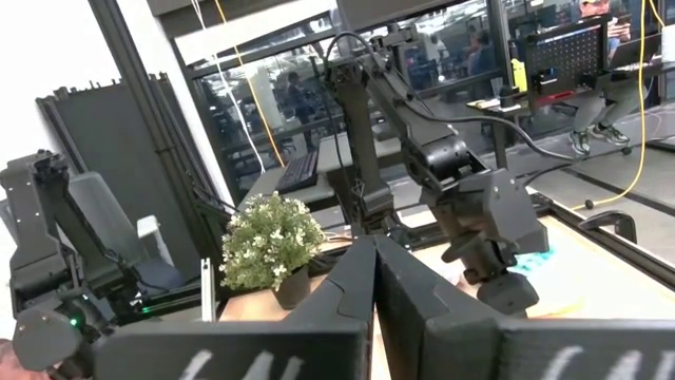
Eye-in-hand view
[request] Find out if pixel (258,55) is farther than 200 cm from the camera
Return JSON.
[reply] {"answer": true}
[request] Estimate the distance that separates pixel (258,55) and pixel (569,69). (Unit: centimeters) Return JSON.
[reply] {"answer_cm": 269.7}
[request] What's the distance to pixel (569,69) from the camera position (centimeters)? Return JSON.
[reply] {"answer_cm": 205.5}
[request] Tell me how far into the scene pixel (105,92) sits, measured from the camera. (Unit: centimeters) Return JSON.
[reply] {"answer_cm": 276.2}
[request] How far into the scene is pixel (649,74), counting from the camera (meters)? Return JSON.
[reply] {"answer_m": 2.127}
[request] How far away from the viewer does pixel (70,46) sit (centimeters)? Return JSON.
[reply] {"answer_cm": 288.1}
